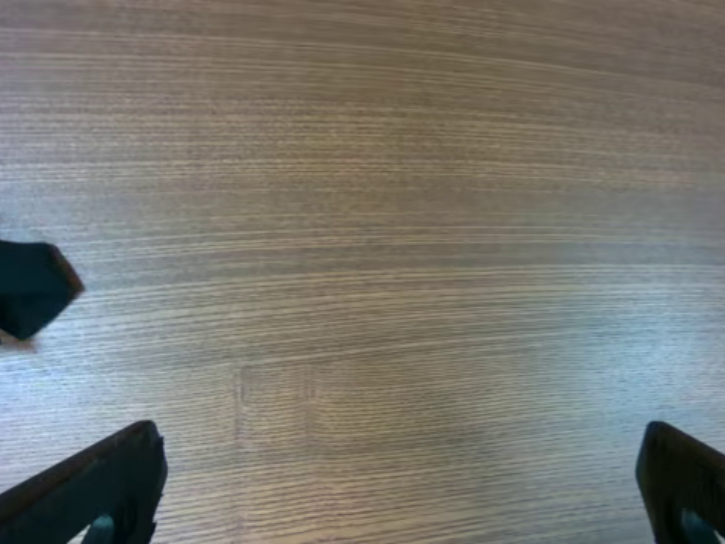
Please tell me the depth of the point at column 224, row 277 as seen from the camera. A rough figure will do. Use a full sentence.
The image puts the point at column 224, row 277 at a depth of 0.27 m.
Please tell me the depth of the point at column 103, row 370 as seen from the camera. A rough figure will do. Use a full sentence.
The image puts the point at column 103, row 370 at a depth of 0.25 m.
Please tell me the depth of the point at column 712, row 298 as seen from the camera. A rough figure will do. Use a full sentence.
The image puts the point at column 712, row 298 at a depth of 0.31 m.
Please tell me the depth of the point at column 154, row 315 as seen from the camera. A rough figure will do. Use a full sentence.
The image puts the point at column 154, row 315 at a depth of 0.26 m.
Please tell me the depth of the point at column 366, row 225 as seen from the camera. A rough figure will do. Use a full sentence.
The image puts the point at column 366, row 225 at a depth of 0.28 m.
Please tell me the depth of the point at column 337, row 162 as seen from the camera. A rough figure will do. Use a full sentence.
The image puts the point at column 337, row 162 at a depth of 0.29 m.
